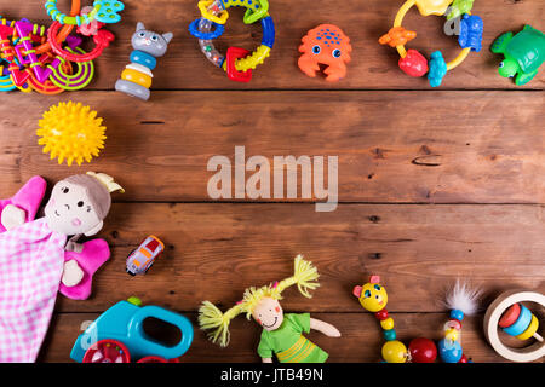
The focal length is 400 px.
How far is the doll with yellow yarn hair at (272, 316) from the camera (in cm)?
83.6
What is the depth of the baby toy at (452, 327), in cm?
86.4
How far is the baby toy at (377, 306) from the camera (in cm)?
84.1
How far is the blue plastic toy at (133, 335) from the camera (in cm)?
81.2
